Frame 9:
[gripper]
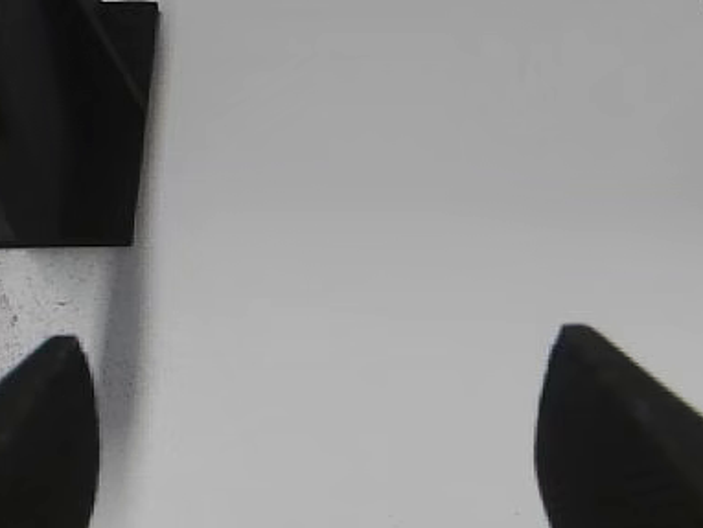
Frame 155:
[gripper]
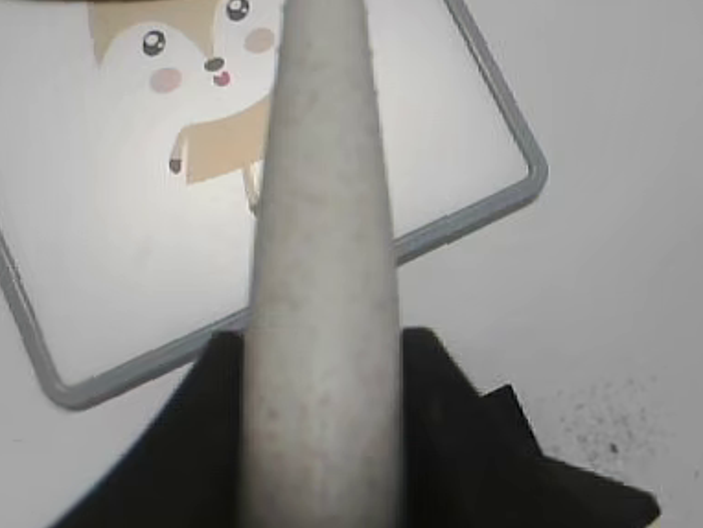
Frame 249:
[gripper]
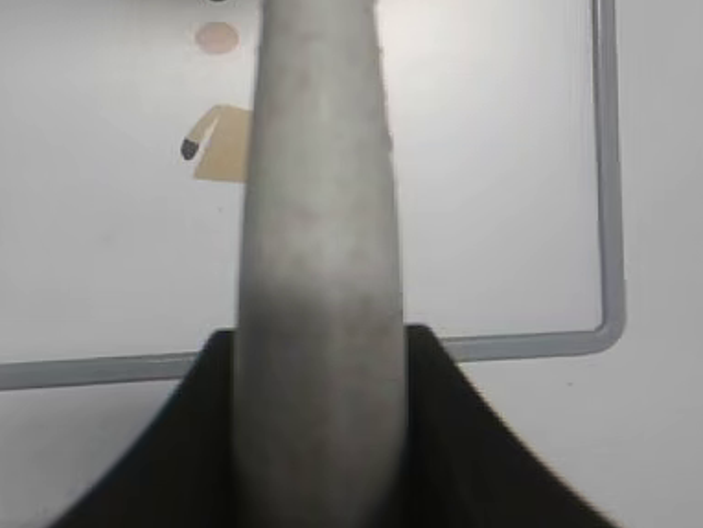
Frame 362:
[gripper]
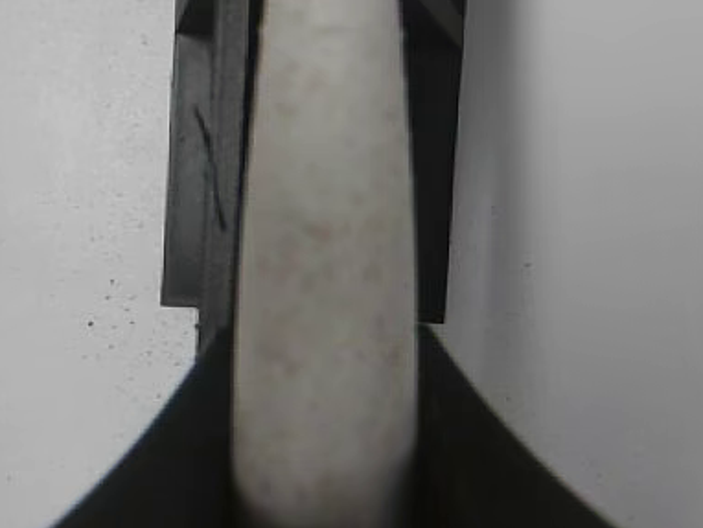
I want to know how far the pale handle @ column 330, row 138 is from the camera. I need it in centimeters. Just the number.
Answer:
8.5
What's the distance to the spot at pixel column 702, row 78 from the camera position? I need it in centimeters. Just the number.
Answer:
24.5
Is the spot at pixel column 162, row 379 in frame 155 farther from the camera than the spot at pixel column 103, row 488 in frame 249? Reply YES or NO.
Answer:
YES
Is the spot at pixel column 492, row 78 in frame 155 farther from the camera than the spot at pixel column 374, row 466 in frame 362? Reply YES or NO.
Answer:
YES
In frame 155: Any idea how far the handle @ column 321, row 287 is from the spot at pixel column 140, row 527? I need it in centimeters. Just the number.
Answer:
3.1
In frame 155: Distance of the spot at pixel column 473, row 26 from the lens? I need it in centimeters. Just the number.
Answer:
38.9
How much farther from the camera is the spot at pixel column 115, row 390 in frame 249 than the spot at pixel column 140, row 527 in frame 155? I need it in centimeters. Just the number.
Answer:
22.5
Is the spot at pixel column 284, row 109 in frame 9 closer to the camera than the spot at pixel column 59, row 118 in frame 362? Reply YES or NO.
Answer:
NO
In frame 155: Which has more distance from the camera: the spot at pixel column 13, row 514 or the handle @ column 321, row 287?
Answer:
spot at pixel column 13, row 514
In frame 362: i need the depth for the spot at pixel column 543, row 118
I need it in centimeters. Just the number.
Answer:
24.7
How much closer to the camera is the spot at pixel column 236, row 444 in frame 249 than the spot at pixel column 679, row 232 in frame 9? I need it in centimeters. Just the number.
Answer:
33.0
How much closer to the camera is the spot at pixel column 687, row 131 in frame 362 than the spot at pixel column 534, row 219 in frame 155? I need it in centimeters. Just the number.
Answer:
13.7
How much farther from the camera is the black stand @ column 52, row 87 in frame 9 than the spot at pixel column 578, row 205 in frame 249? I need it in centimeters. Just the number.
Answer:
7.6
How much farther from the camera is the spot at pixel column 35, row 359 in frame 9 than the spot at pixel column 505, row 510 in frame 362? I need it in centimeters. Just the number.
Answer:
2.9
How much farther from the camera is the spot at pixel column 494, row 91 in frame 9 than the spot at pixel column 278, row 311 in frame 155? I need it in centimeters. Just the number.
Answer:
36.8
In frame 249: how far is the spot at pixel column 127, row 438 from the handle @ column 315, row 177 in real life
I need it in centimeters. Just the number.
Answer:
22.7
